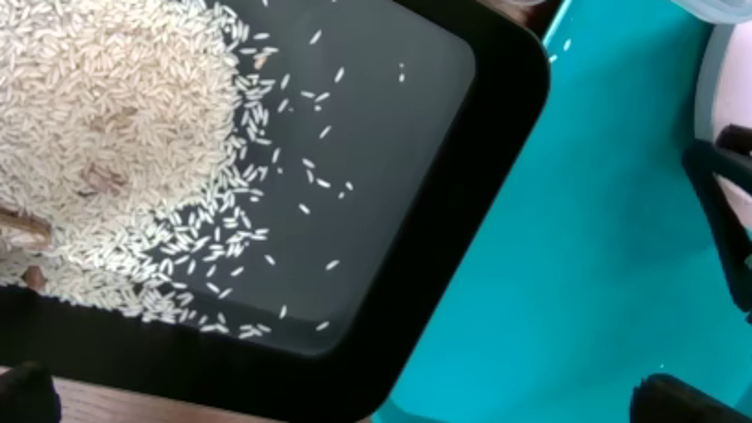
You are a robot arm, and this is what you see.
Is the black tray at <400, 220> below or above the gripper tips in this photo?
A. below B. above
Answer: B. above
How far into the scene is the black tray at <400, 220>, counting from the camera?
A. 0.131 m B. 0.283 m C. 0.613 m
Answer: B. 0.283 m
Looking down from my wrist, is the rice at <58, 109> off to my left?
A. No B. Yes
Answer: B. Yes
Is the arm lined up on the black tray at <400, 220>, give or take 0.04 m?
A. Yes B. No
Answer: B. No
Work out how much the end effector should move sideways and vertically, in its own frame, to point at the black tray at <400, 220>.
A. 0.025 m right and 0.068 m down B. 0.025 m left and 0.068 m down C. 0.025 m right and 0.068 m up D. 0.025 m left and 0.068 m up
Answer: A. 0.025 m right and 0.068 m down
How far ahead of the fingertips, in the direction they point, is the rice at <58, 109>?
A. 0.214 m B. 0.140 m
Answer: B. 0.140 m
